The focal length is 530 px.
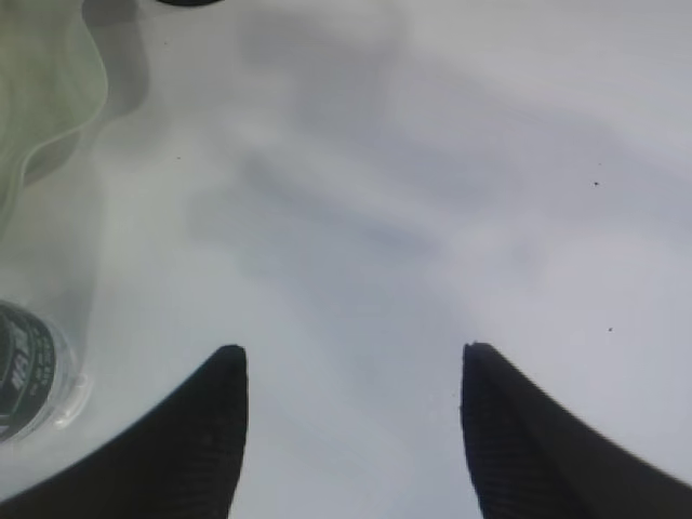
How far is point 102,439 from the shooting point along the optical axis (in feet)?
0.788

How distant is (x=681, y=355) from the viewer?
277 mm

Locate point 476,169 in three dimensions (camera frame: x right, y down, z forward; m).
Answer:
(0.073, -0.041, 0.300)

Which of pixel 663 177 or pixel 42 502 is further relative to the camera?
pixel 663 177

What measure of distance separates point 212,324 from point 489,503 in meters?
0.183

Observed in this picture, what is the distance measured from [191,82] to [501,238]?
0.192 meters

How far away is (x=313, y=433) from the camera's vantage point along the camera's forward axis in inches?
9.78

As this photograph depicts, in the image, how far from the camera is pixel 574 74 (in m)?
0.327

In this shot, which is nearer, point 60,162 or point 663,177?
point 60,162

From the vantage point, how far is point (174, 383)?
25.0 centimetres

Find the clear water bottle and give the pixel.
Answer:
(27, 369)

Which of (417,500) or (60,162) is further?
(60,162)

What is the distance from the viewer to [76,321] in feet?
0.835

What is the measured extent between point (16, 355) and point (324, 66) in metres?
0.214

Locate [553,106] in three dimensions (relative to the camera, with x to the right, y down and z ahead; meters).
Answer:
(0.123, -0.080, 0.318)

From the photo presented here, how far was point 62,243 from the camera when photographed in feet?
0.870

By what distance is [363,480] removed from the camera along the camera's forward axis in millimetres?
244

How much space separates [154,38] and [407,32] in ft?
0.486
